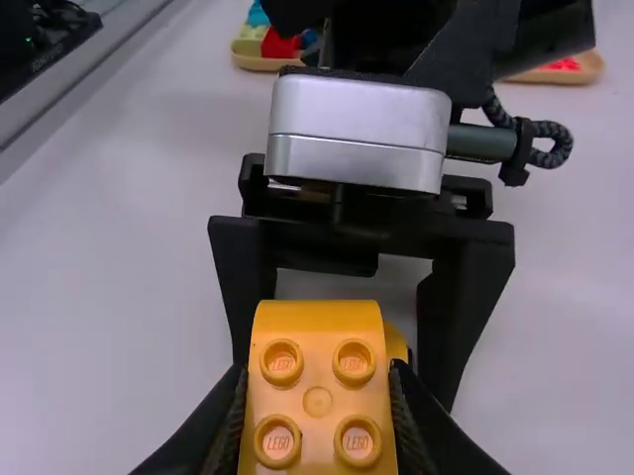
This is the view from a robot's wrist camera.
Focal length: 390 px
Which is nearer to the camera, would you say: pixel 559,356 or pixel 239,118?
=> Pixel 559,356 is nearer.
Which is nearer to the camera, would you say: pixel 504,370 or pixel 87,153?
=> Pixel 504,370 is nearer.
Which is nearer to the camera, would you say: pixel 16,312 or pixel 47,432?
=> Pixel 47,432 is nearer.
